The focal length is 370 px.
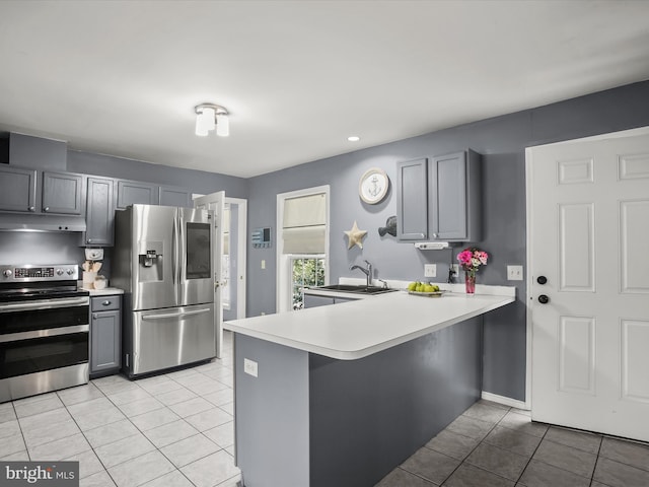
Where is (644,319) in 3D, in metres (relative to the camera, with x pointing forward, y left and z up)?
(2.49, -2.13, -0.50)

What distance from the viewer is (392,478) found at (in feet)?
6.86

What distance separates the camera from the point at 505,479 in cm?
211

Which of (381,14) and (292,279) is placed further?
(292,279)

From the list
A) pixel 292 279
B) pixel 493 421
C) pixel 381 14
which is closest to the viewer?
pixel 381 14

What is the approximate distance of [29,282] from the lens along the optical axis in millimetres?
3617

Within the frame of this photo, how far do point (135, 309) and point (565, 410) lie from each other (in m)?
3.84

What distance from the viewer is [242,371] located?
6.69 ft

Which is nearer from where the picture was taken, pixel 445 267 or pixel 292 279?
pixel 445 267

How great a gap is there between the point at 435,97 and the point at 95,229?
3.61m

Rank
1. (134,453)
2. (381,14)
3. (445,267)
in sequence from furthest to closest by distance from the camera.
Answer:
(445,267) > (134,453) > (381,14)

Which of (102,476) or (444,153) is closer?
(102,476)

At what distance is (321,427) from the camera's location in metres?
1.70

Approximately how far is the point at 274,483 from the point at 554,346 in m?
2.23

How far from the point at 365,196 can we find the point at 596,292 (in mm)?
2286

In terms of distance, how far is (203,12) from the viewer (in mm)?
1827

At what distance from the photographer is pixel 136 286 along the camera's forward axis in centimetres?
375

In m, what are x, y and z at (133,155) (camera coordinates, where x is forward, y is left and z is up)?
(4.48, 2.29, 1.05)

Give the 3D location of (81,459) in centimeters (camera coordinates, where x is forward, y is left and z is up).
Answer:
(231, 150, -133)

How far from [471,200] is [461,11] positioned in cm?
159

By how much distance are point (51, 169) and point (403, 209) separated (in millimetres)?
3452

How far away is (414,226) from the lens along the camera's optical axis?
11.2 feet

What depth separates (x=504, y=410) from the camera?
9.91 ft
